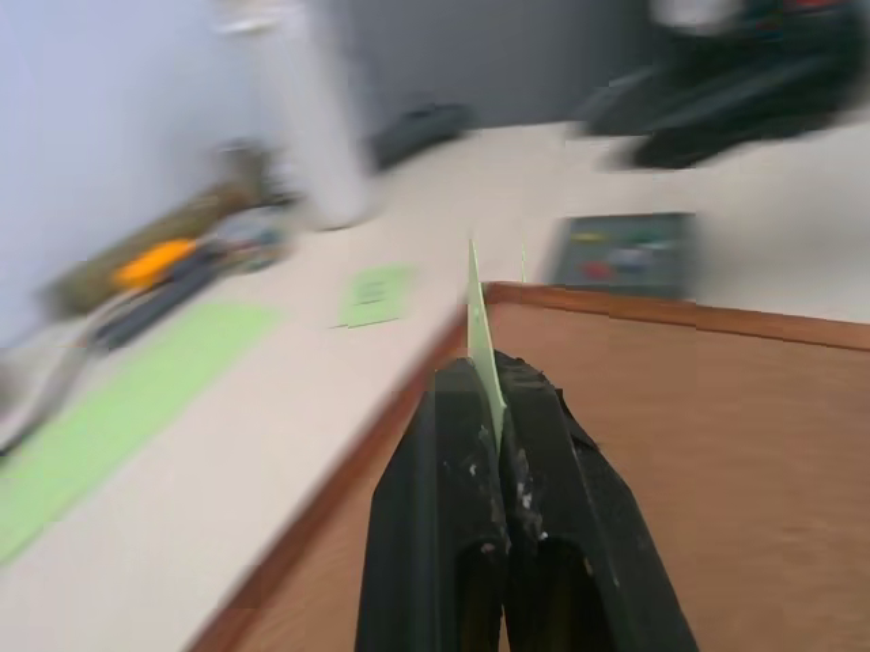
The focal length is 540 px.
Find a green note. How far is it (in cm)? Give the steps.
Position in the image: (375, 298)
Endpoints: (343, 301), (407, 290)
Apparent size = √((407 − 343)² + (301 − 290)²) = 65 px
True size ≈ 5.0 cm
Depth = focal length × true size / apparent size = 540 × 5.0 / 65 = 41.5 cm
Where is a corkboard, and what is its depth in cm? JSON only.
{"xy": [736, 435], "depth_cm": 21.3}
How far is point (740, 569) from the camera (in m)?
0.17
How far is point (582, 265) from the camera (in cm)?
34.6
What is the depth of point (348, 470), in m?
0.24
